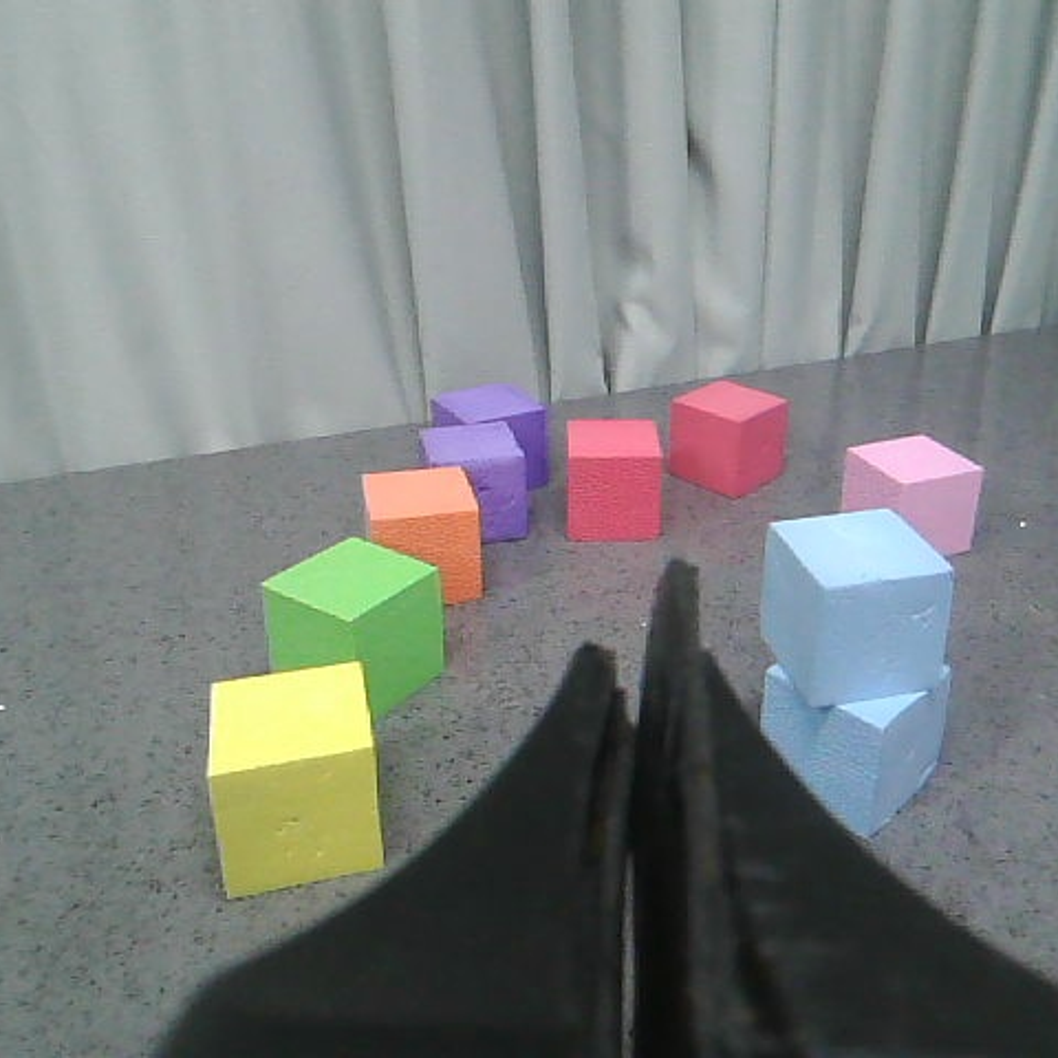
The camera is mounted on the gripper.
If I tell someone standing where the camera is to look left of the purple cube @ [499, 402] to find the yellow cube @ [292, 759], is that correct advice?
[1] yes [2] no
1
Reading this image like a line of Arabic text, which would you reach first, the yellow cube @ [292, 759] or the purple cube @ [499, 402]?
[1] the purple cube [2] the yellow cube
1
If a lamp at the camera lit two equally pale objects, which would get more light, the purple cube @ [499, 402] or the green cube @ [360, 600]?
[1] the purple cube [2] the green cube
2
